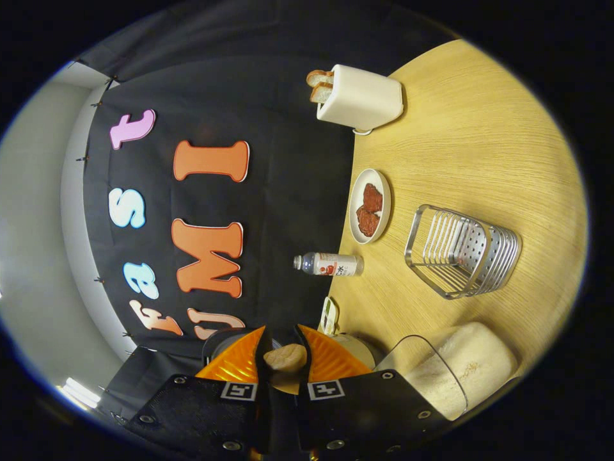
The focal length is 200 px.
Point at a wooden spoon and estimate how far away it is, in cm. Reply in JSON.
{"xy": [284, 359], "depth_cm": 9.3}
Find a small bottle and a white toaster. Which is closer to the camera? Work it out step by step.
Small bottle: pixel (329, 264), depth ≈ 51.9 cm
White toaster: pixel (361, 100), depth ≈ 28.3 cm
Compare the depths: 28.3 < 51.9
Answer: white toaster
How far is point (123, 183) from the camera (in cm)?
67.8
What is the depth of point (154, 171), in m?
0.671
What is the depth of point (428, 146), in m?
0.271
